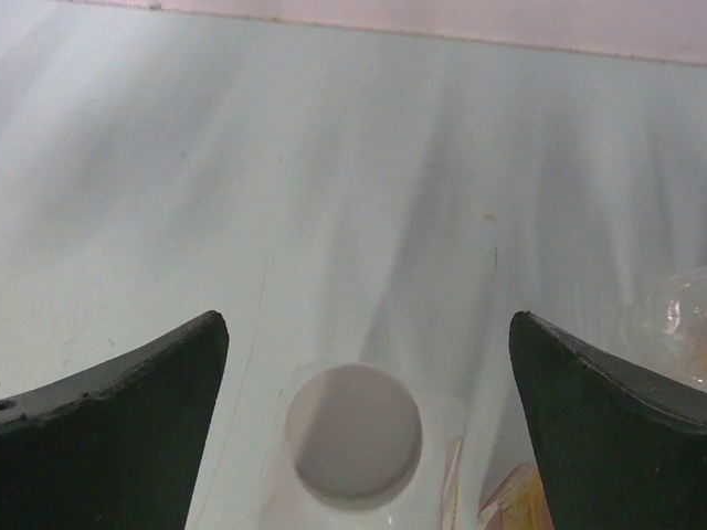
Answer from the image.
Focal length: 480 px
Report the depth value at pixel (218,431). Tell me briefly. The photo places pixel (218,431) at a depth of 14.0 inches.
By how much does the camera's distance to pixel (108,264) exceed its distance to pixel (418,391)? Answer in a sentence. Pixel (108,264) is farther from the camera than pixel (418,391) by 3.0 inches.
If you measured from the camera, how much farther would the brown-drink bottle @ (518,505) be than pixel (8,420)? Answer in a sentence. The distance from the camera to the brown-drink bottle @ (518,505) exceeds that to pixel (8,420) by 6.3 inches.
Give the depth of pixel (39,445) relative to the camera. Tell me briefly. Pixel (39,445) has a depth from the camera of 2.7 inches.
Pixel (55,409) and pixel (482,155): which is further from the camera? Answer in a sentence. Of pixel (55,409) and pixel (482,155), the one farther from the camera is pixel (482,155).
